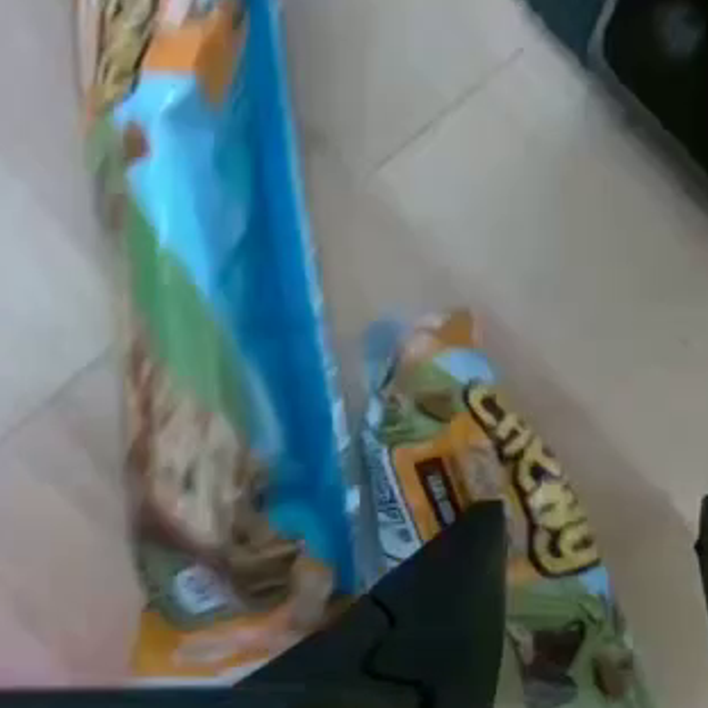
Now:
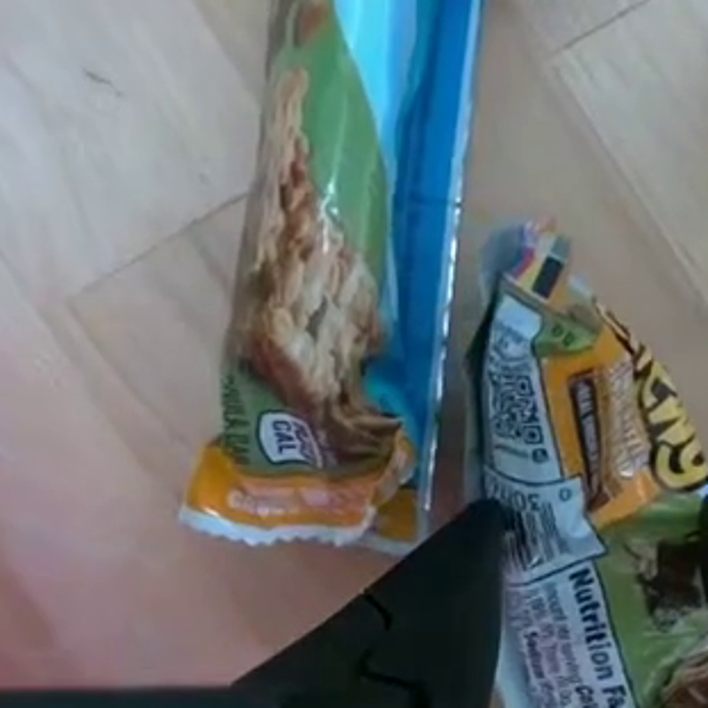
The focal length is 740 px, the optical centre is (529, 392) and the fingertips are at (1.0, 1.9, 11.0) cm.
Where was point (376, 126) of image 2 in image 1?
[200, 290]
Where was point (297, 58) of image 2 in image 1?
[119, 242]
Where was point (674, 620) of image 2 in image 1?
out of view
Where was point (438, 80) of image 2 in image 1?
[271, 209]
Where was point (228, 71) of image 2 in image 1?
[76, 258]
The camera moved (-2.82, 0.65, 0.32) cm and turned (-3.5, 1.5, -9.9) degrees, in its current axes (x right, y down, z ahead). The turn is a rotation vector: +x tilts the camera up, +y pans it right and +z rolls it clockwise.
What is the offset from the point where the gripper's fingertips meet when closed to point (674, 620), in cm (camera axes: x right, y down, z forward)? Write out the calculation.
In image 1: out of view, so can't triangulate
Depth by eye ≈ 11.0 cm
Right of the camera = (x − centre x) × depth / focal length = (674 − 529) × 11.0 / 740 = 2.2 cm
Down from the camera = (y − centre y) × depth / focal length = (620 − 392) × 11.0 / 740 = 3.4 cm
Offset = (right, down, depth) − fingertips = (2.2, 3.4, 11.0) − (1.0, 1.9, 11.0) = (1.2, 1.5, 0.0) cm
Between the fingers? maybe
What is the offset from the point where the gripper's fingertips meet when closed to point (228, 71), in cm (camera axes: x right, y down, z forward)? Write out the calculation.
In image 1: (76, 258)
Lens distortion: small
Corrected for the turn = (76, 258) rotated by (3.5, -1.5, 9.9) degrees = (76, 128)
Disparity in x = 76 − 228 = -152 px
Pixels from centre = 76 − 529 = -453 px
Depth = (focal length × move right − pixels from centre × move ahead) / disparity = (740 × (-2.82) − (-453) × 0.32) / (-152) = (-2086.8 − (-144.96)) / (-152) = -1941.84 / (-152) = 12.8 cm
Right of the camera = (x − centre x) × depth / focal length = (228 − 529) × 12.8 / 740 = -5.2 cm
Down from the camera = (y − centre y) × depth / focal length = (71 − 392) × 12.8 / 740 = -5.6 cm
Offset = (right, down, depth) − fingertips = (-5.2, -5.6, 12.8) − (1.0, 1.9, 11.0) = (-6.2, -7.5, 1.8) cm
Between the fingers? no
